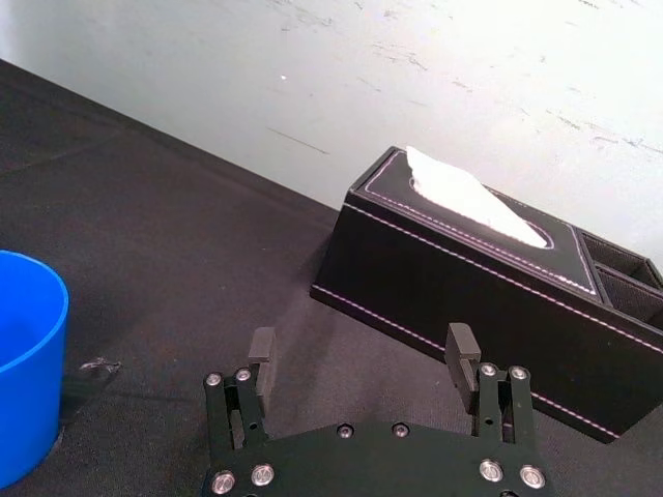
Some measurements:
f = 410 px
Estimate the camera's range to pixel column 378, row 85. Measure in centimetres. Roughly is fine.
About 61 centimetres
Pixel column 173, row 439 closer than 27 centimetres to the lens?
Yes
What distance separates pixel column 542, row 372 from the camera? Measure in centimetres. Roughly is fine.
About 28 centimetres
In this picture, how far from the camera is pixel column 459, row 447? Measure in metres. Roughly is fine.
About 0.12 metres
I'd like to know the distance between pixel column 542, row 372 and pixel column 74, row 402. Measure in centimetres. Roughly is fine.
About 28 centimetres
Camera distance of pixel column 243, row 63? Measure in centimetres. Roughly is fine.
About 67 centimetres
